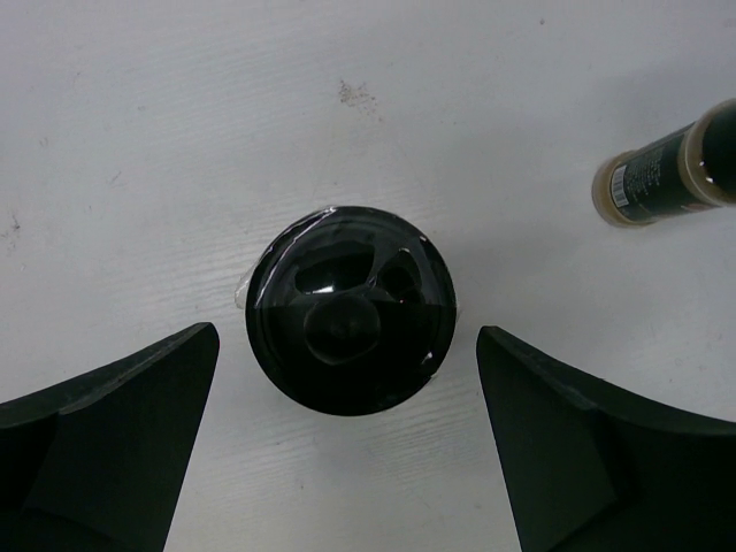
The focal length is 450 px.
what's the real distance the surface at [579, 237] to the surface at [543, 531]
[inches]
Straight line: 7.0 inches.
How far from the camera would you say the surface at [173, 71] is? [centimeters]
Estimated at 23.6 centimeters.
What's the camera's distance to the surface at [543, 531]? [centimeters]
Approximately 9.5 centimeters.
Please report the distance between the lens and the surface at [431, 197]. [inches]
About 9.3 inches.
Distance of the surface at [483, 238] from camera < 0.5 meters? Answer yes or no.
Yes.
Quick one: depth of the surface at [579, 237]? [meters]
Its depth is about 0.235 meters.
